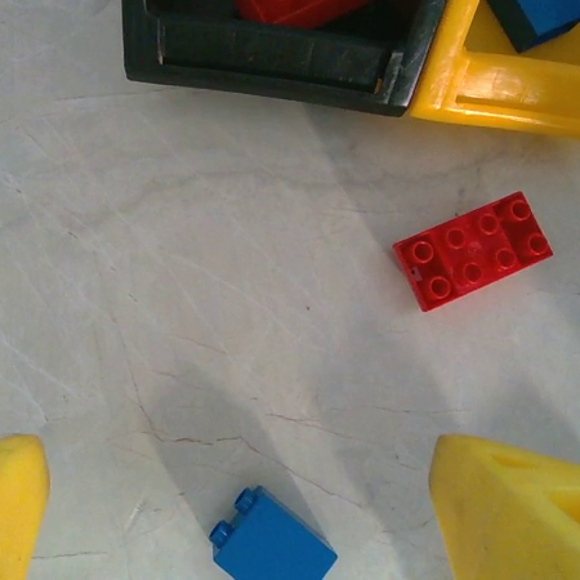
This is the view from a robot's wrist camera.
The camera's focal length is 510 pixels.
30 cm forward along the gripper axis — would that still leave it short of the red lego at <474, 251>?
=> Nope.
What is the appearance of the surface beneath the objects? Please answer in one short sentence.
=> The surface is pale grey with fine cracks and scratches.
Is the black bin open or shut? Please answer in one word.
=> Open
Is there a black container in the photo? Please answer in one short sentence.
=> Yes, there is a black container in the photo.
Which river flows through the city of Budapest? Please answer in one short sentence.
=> The Danube flows through Budapest.
Looking at the image, how far left or right of the fingertips is the blue lego at <272, 553>, in centimetres?
=> Right: 1.4 cm.
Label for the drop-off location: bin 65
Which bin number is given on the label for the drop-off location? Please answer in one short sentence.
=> The label gives bin number 65.
